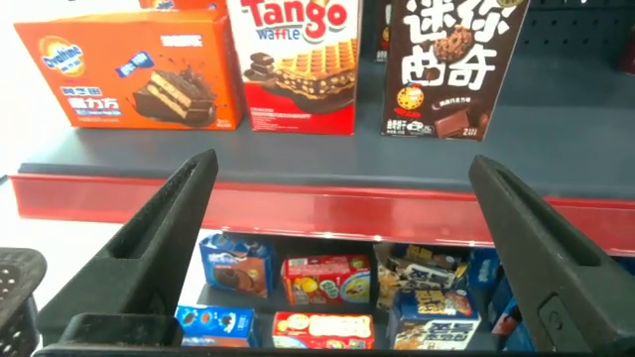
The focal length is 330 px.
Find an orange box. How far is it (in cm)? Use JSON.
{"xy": [134, 68], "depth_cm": 28.6}
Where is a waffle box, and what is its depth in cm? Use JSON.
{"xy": [301, 64], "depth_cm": 26.6}
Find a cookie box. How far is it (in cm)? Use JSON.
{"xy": [451, 64], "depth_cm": 25.5}
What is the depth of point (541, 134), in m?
0.30
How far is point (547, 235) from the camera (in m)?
0.09
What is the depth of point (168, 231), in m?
0.09
